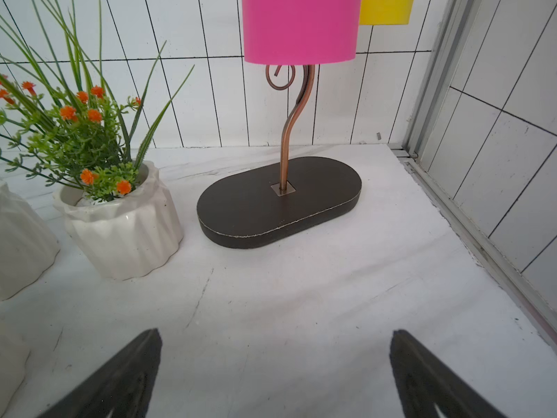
- From this vantage point, how far off is point (203, 21), in inches?
- about 14.0 inches
- In this image, which is closer: point (417, 328) or point (225, 256)?
- point (417, 328)
- In terms of distance to the camera, which is greater: point (543, 56) or point (469, 127)?
- point (469, 127)
